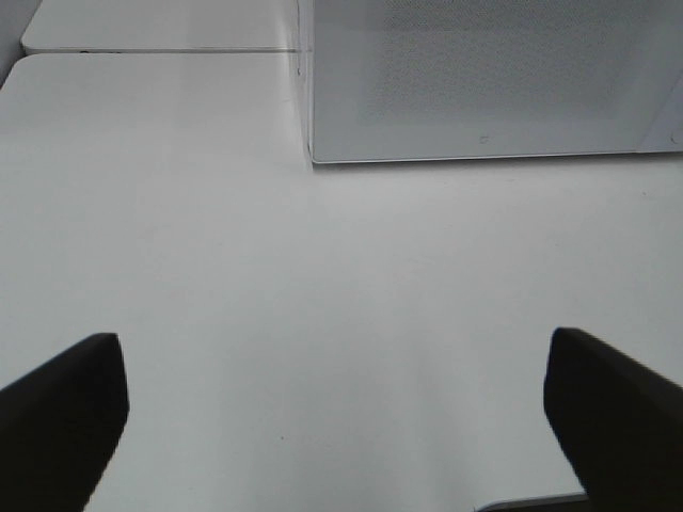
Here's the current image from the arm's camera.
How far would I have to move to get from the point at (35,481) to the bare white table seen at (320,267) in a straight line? 14.9 in.
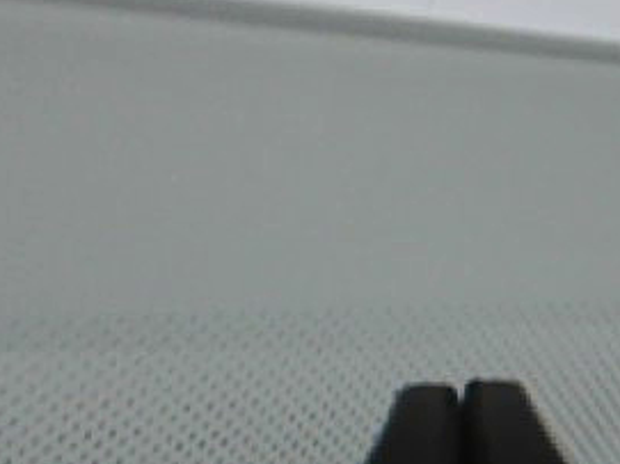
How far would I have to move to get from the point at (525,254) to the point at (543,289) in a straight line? 0.3 in.
